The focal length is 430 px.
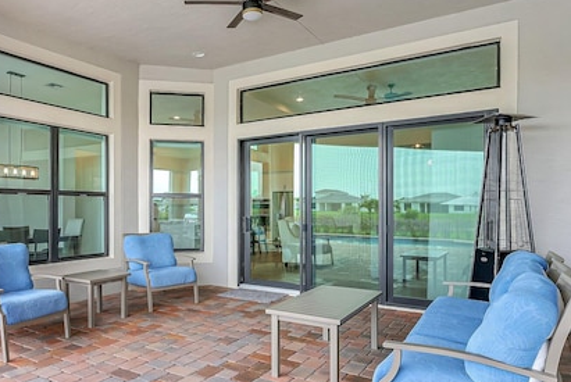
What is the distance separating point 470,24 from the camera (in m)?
4.91

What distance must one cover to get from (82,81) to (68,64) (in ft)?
0.98

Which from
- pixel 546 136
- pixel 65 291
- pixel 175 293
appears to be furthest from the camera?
pixel 175 293

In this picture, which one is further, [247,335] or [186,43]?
[186,43]

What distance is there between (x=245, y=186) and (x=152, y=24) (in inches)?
98.5

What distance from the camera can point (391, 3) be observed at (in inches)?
182

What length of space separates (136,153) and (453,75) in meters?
4.06

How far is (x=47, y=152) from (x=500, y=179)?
4.95 m

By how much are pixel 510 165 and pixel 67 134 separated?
501 cm

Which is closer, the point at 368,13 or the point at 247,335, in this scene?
the point at 247,335

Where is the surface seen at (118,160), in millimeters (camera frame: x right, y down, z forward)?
(-2281, -417, 5648)

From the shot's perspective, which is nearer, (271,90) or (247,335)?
(247,335)

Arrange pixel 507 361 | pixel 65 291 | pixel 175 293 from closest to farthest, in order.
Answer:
1. pixel 507 361
2. pixel 65 291
3. pixel 175 293

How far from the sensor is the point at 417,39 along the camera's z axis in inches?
203

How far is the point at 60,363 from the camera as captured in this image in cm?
304

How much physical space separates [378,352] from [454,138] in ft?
8.56

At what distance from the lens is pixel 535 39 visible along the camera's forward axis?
4.65 meters

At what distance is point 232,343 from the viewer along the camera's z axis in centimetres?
368

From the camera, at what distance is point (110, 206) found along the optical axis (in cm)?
557

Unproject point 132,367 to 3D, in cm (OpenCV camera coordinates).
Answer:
(-114, 132, 304)

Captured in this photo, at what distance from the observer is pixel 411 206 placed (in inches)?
205

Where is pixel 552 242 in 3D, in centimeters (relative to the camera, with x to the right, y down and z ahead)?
(251, 51, 452)

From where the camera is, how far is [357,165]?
551cm
